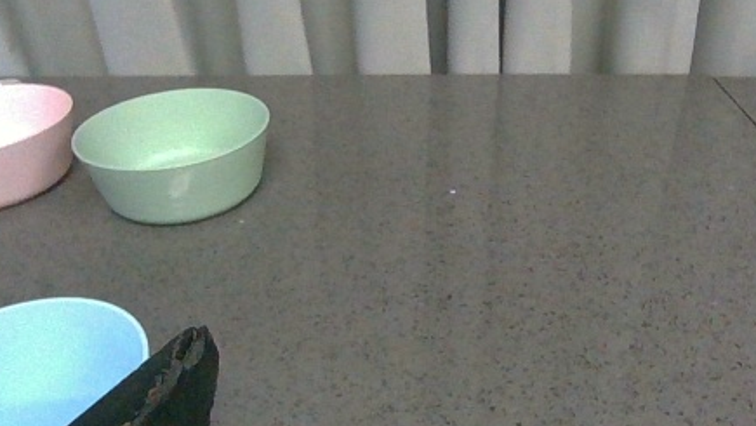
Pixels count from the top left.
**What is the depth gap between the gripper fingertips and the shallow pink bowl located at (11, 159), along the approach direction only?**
That'd be 283 mm.

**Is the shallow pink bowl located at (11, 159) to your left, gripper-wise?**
Yes.

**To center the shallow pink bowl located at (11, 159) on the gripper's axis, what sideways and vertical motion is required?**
Shift 250 mm left and 120 mm down.

